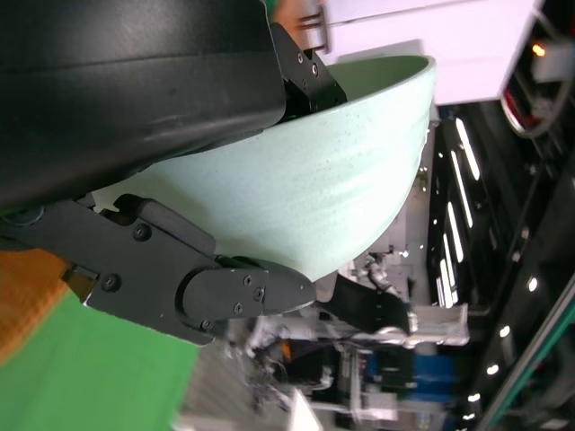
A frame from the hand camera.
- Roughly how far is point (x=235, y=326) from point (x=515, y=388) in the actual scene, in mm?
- Best guess: 4748 mm.
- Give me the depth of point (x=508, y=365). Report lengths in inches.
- Roughly 209 in.
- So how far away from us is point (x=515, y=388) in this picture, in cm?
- The camera is 499 cm from point (x=515, y=388).
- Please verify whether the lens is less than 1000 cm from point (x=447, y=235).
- yes
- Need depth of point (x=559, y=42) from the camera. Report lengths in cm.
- Estimated at 353 cm.
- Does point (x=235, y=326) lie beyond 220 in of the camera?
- no
